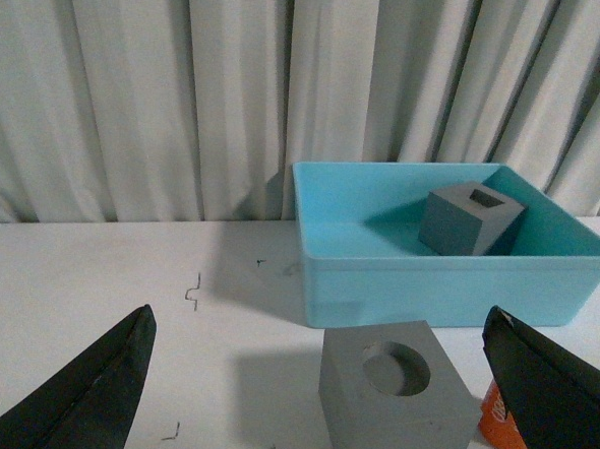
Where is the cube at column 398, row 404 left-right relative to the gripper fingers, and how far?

Measured sideways from the fingers, the position of the cube at column 398, row 404 is 7.6 centimeters to the right.

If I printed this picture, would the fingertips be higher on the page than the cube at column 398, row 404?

Yes.

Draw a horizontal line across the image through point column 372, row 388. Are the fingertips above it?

Yes.

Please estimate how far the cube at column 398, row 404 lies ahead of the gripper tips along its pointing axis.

Projected onto the approach axis, the distance from the fingertips to the cube at column 398, row 404 comes to 10.0 centimeters.

